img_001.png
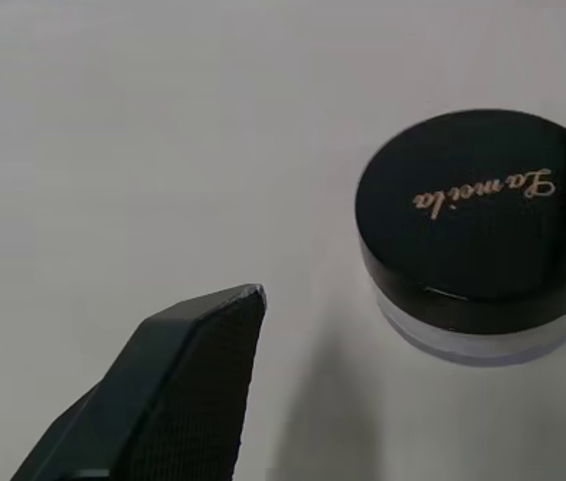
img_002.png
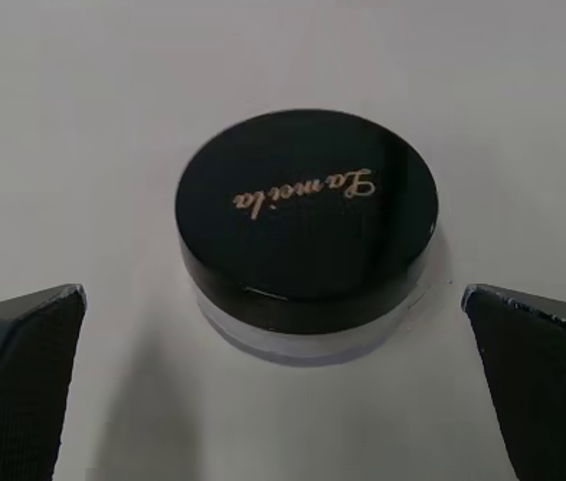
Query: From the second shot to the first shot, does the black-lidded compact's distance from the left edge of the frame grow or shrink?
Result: grow
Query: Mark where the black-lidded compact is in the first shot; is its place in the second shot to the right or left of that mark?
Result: left
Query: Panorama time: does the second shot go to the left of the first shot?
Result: no
